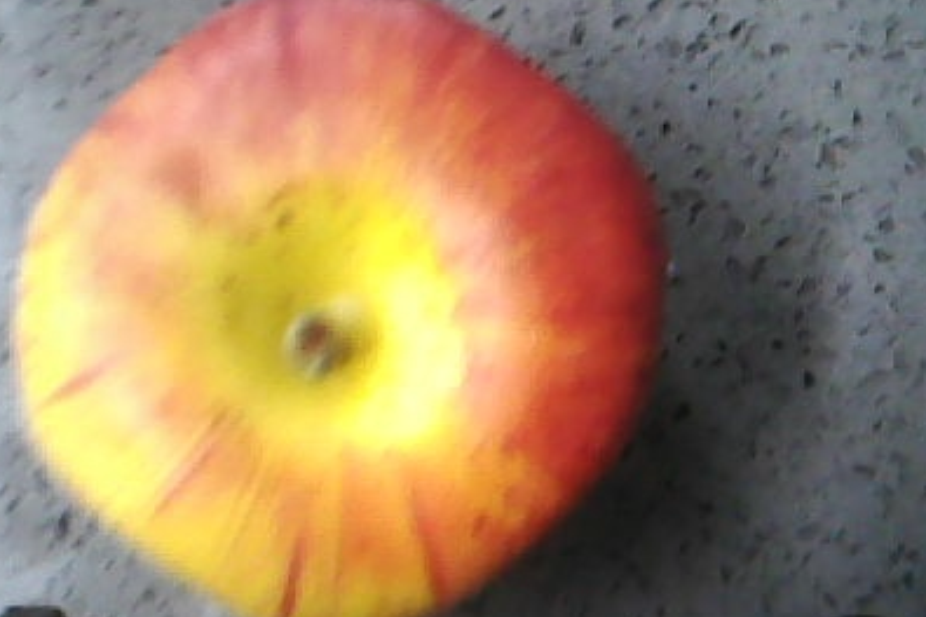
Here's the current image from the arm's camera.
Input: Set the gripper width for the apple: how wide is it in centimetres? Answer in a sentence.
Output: The width across the apple works out to 6.5cm.
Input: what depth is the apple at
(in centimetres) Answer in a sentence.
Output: The distance between the camera and the apple comes out to 12.3cm.
